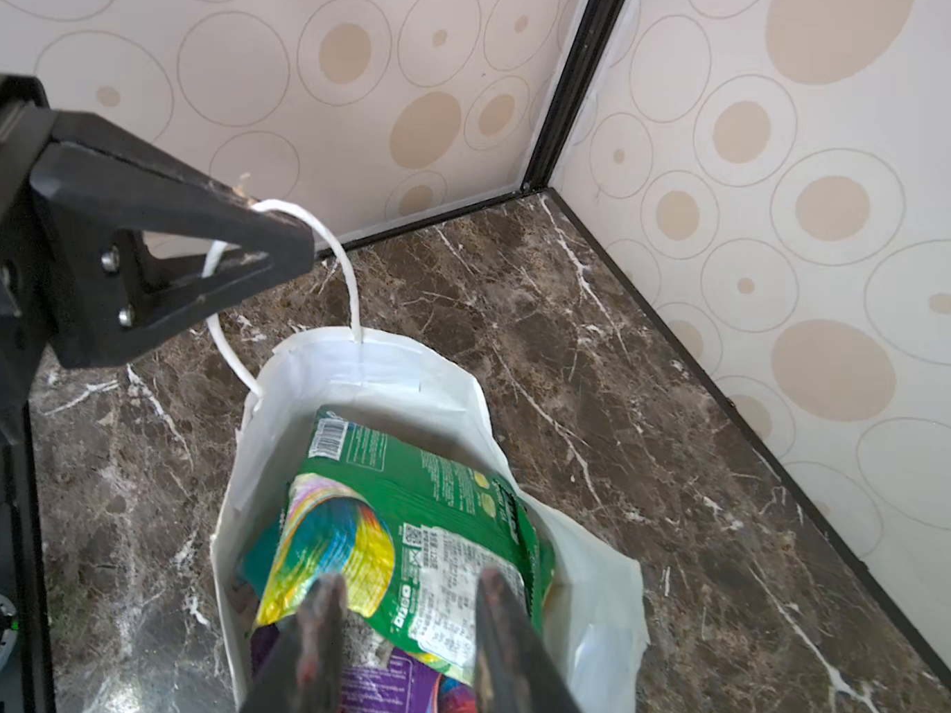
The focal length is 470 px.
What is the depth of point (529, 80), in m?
0.63
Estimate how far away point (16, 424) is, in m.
0.14
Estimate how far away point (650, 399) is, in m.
0.56
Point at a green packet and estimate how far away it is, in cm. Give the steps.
Location: (396, 517)
Endpoints: (282, 515), (548, 587)
Size in pixels = sqrt((548 - 282)^2 + (587 - 515)^2) = 276 px
Real size ≈ 15.2 cm
Depth = focal length * real size / size in pixels = 470 * 15.2 / 276 = 25.9 cm
